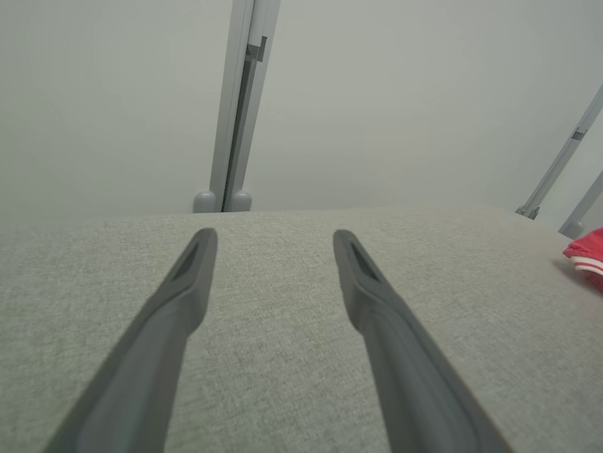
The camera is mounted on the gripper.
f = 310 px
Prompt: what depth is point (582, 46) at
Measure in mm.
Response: Around 770 mm.

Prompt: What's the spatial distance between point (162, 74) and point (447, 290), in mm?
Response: Around 431 mm.

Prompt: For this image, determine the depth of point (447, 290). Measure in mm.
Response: Around 230 mm.

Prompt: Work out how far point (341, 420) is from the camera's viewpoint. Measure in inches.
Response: Around 5.1 in.

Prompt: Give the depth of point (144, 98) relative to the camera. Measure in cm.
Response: Around 41.0 cm.

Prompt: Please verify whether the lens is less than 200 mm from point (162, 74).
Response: Nope.

